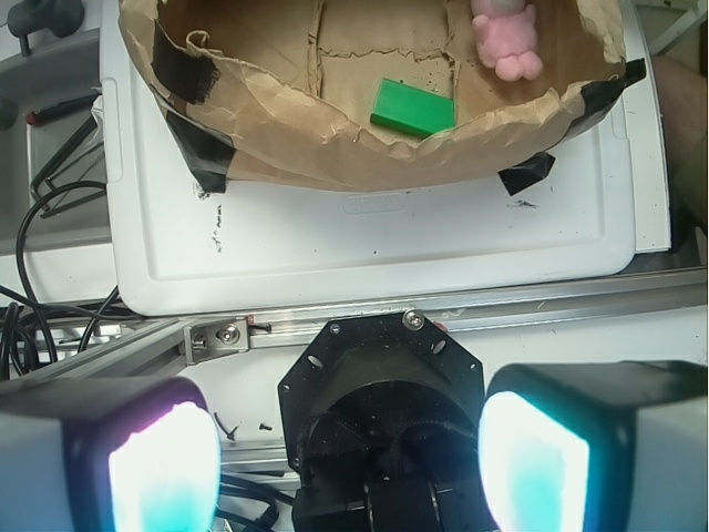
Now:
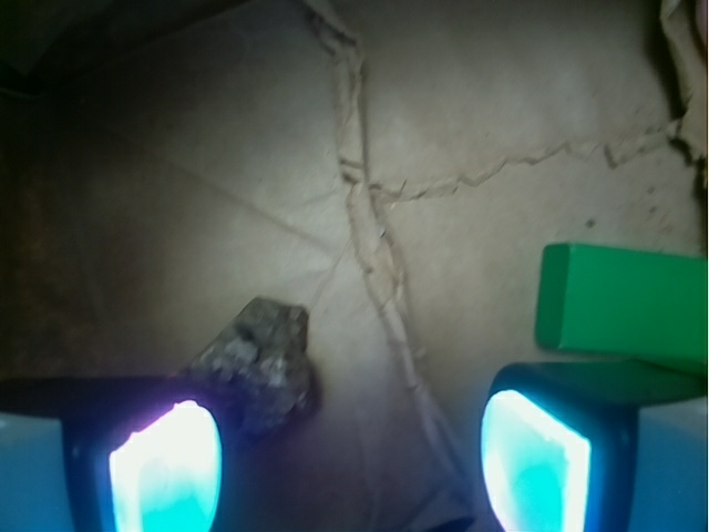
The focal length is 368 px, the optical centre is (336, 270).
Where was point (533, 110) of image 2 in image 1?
[388, 33]
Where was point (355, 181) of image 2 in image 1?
[312, 43]
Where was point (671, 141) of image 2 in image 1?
[443, 54]
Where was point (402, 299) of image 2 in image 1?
[321, 91]
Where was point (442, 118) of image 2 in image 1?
[352, 29]
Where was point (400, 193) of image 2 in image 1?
[328, 53]
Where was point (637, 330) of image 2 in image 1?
[403, 114]
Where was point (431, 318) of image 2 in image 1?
[331, 102]
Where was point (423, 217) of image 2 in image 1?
[336, 65]
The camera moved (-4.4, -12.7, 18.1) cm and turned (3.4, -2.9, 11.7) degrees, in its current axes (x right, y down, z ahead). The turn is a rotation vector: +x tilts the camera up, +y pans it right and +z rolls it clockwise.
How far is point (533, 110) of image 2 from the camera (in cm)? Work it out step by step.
Match in image 1: (388, 33)
Lens distortion: too large to triangulate
Depth ≈ 11.0 cm
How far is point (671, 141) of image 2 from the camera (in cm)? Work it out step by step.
Match in image 1: (443, 54)
Lens distortion: too large to triangulate
Depth ≈ 10.6 cm
